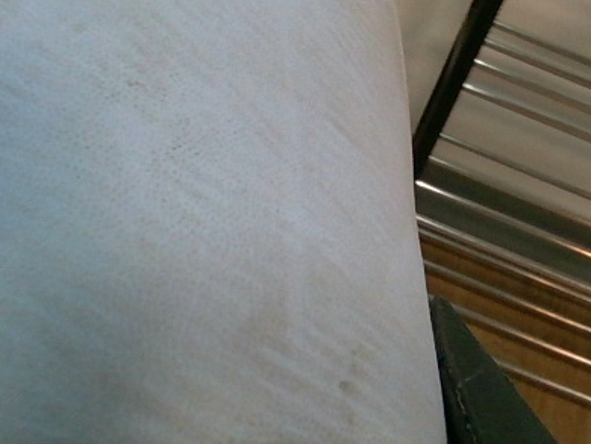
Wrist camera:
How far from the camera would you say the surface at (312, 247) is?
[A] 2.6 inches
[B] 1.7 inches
[A]

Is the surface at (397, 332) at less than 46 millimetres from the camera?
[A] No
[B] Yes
[A]

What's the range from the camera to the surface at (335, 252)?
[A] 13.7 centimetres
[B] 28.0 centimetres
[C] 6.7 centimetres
[C]

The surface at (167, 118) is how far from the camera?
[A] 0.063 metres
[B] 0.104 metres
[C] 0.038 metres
[A]

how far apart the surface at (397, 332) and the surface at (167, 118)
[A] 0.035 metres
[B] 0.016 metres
[A]

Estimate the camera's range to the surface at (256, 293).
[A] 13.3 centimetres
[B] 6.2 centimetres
[B]

